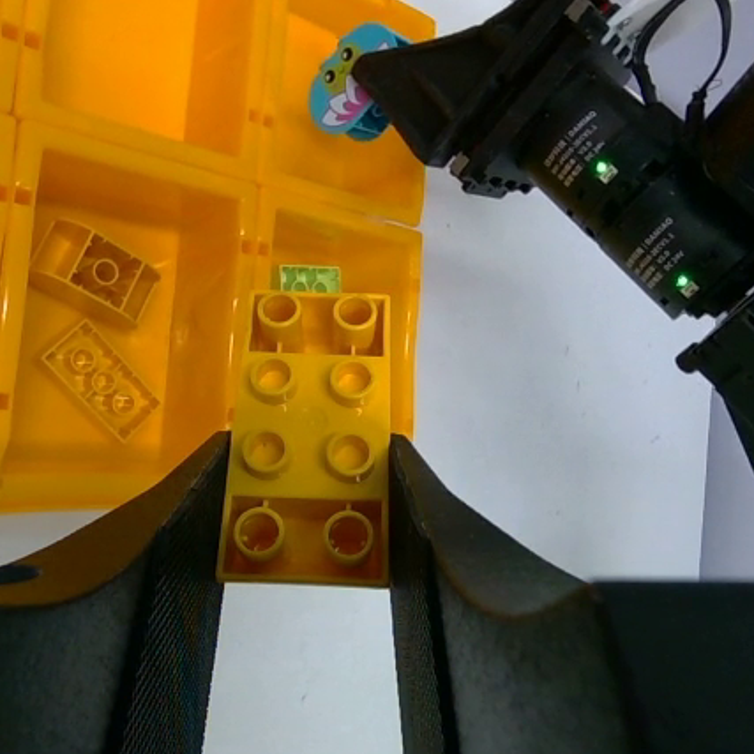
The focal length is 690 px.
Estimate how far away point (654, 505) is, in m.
0.74
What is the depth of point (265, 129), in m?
0.37
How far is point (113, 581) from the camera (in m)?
0.07
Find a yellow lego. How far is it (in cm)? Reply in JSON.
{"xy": [306, 488], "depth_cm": 13.0}
